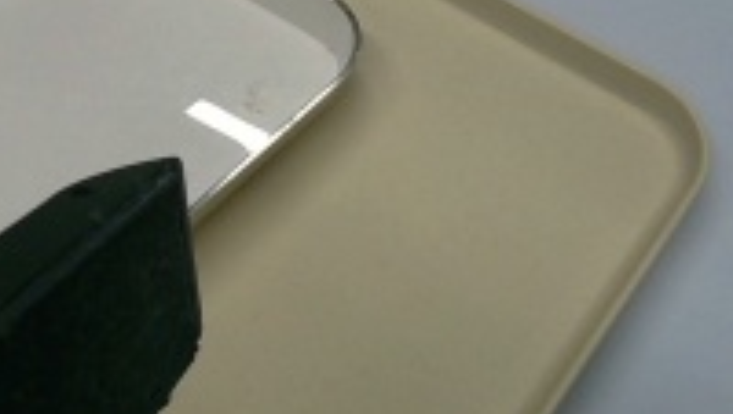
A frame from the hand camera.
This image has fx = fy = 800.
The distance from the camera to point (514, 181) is 260mm.
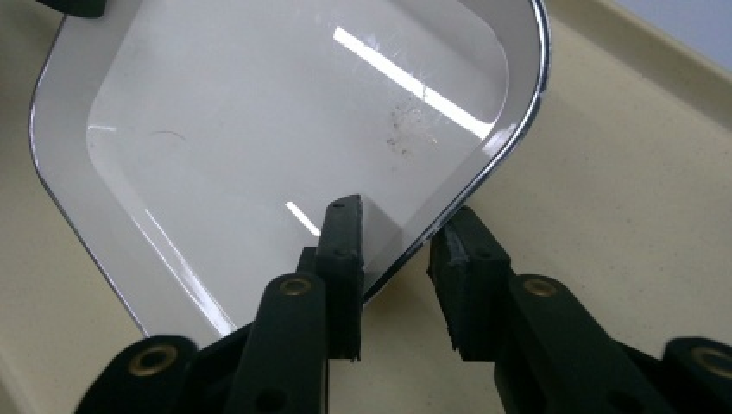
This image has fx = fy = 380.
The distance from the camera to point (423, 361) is 126mm.
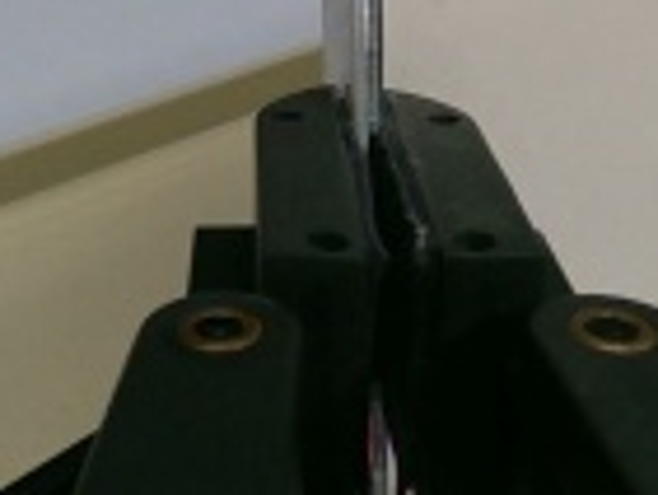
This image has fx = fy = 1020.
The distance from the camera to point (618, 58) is 163mm.
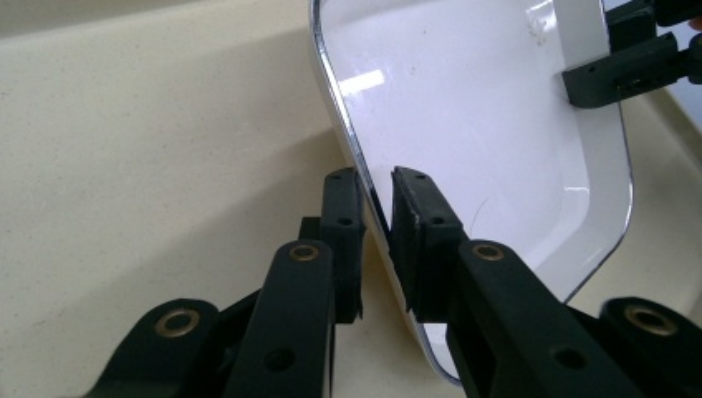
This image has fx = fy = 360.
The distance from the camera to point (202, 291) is 114mm.
